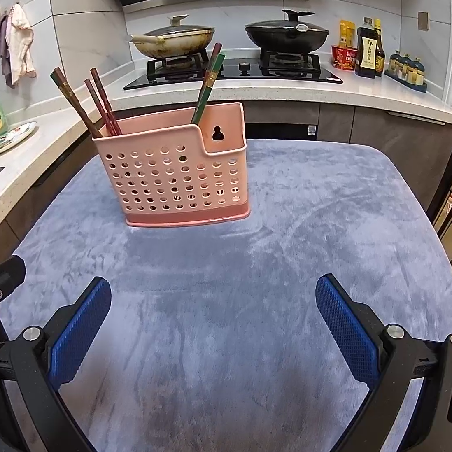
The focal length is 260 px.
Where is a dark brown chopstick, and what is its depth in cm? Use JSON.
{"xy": [58, 77], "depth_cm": 22.1}
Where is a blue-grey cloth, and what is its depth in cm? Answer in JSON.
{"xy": [213, 359], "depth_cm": 21.2}
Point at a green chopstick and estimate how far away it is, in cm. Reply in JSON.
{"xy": [220, 57], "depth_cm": 21.9}
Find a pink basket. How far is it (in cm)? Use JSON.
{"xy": [174, 172], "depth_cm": 30.3}
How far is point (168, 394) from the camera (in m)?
0.187
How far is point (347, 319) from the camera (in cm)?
8.3
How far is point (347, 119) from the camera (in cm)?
69.1
